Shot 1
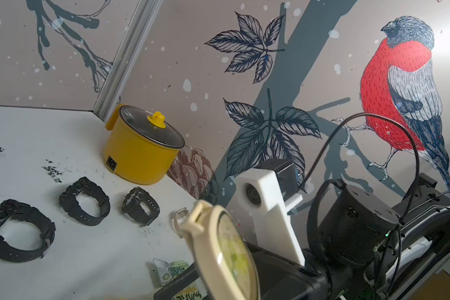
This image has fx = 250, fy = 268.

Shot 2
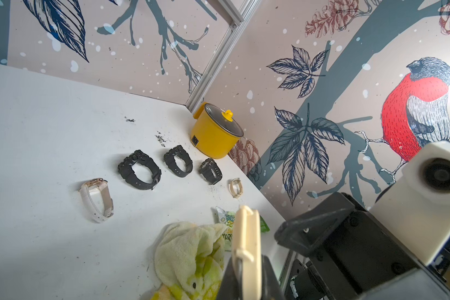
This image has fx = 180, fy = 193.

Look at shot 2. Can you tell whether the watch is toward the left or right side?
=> Left
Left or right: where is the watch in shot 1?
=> Left
